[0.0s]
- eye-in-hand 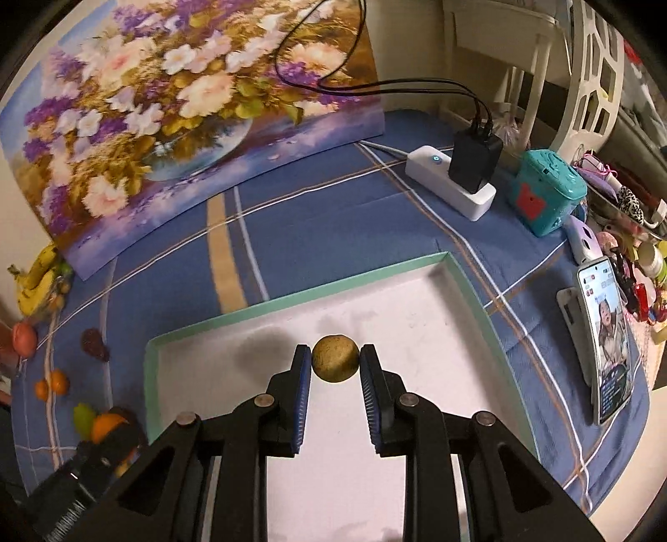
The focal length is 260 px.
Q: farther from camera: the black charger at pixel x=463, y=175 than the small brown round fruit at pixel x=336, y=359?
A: Yes
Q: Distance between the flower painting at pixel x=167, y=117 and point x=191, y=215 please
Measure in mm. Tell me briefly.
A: Close to 148 mm.
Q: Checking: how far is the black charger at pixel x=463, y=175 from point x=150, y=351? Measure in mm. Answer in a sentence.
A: It comes to 364 mm.
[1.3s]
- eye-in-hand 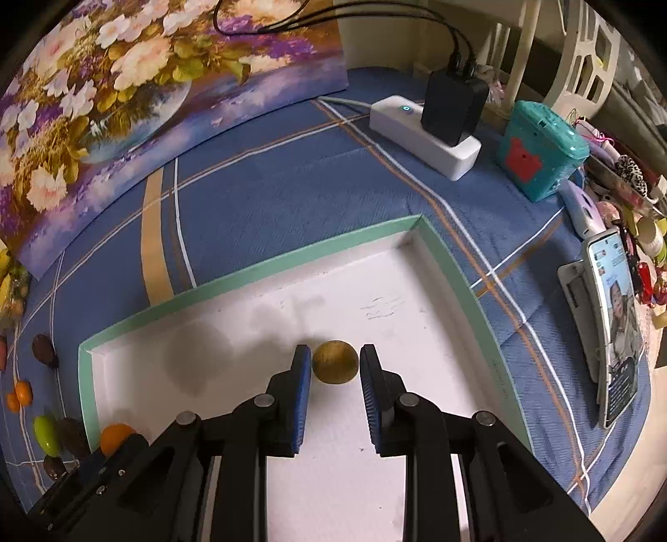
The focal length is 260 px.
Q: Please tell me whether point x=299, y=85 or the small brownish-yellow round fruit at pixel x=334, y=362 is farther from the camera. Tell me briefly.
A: Looks like point x=299, y=85.
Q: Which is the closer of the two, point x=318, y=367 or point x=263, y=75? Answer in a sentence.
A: Point x=318, y=367 is nearer.
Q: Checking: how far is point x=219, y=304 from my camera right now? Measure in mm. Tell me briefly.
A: Around 161 mm.
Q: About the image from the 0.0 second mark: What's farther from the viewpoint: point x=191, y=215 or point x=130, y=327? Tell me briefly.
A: Point x=191, y=215, I'd say.
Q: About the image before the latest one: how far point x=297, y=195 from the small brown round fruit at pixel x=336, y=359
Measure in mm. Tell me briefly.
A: Around 240 mm, point to point.
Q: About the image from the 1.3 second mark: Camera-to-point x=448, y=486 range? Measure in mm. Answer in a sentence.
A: It's about 40 mm away.
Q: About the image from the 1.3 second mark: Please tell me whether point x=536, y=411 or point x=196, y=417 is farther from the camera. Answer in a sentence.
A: My answer is point x=536, y=411.
